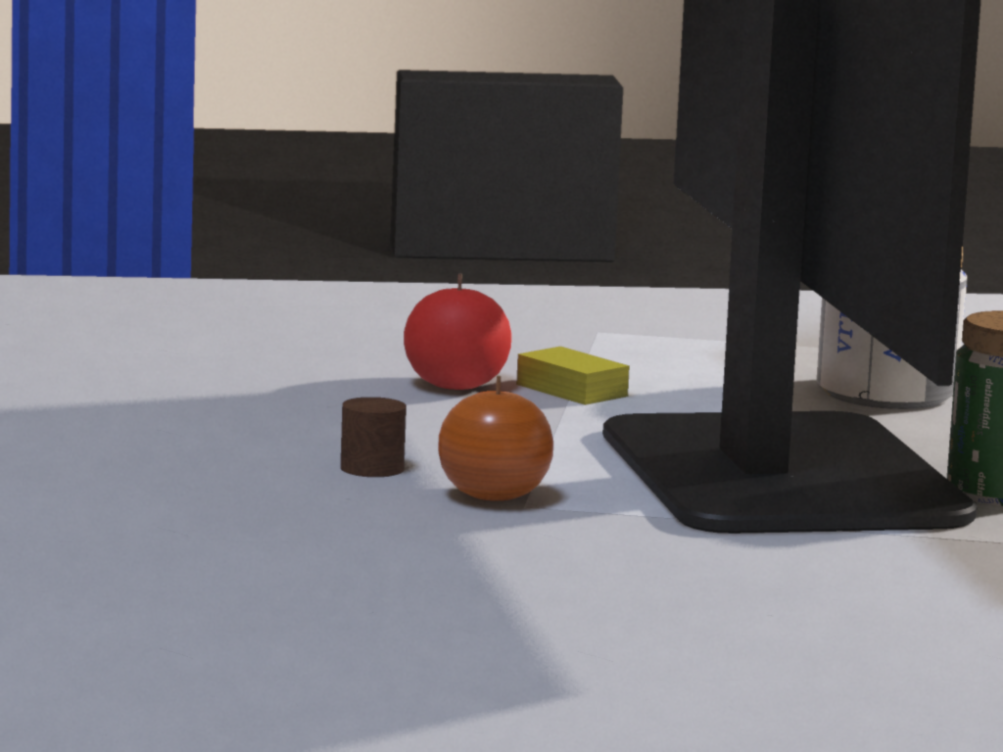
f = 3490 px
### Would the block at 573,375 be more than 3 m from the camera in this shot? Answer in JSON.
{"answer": false}

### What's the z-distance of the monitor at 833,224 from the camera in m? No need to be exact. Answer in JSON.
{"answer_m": 1.9}

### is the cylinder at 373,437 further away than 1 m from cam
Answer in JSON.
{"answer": true}

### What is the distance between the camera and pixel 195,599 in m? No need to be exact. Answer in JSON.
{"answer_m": 1.7}

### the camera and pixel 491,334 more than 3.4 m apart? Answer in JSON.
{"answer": false}

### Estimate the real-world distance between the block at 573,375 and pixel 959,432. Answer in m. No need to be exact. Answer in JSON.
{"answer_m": 0.3}

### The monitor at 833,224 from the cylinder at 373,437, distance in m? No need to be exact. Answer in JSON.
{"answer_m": 0.3}

